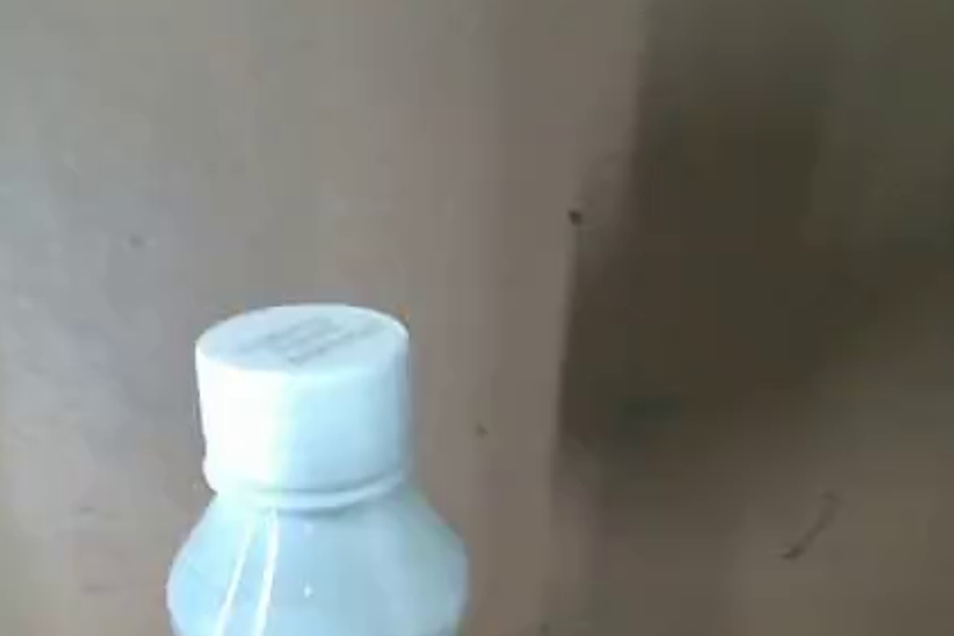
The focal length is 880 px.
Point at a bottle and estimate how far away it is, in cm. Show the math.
Position in the image: (316, 582)
Edge pixels: (178, 633), (455, 633)
Size in pixels = 455 - 178 = 277 px
True size ~ 3.7 cm
Distance from the camera = focal length * true size / size in pixels = 880 * 3.7 / 277 = 11.8 cm
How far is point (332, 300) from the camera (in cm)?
20.8
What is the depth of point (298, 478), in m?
0.109
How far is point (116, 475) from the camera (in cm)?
24.1
